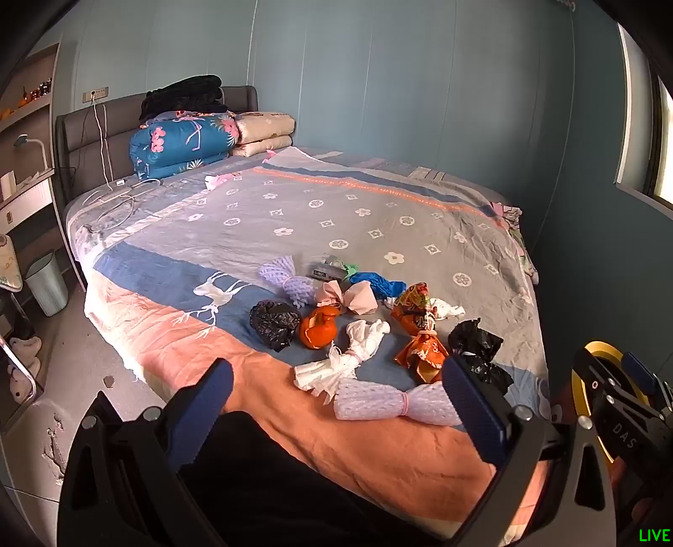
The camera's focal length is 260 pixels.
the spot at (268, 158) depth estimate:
114.1 cm
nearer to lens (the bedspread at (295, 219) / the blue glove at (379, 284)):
the blue glove
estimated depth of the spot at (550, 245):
115.4 cm
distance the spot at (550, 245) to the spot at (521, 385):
138.8 cm
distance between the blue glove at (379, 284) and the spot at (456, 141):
156.3 cm
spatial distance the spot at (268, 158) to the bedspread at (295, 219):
67.4 cm
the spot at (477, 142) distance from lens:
133.3 cm
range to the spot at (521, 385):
29.3 cm
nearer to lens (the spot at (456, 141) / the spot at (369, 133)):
the spot at (456, 141)
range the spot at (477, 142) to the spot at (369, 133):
79.1 cm
